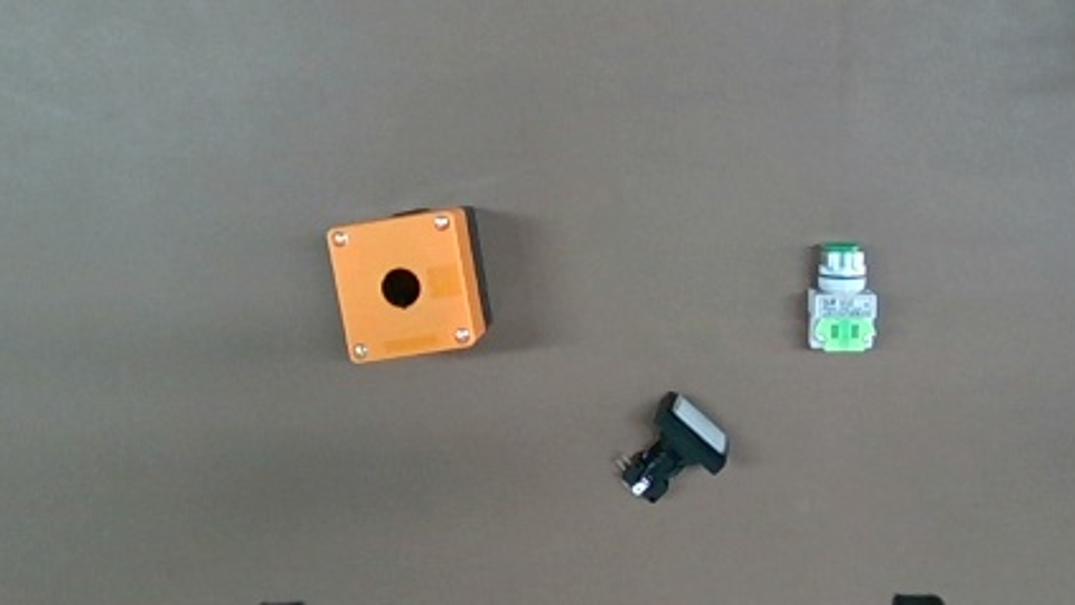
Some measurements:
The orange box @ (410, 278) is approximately 8 cm in width.
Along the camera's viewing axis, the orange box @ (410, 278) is 55 cm out.
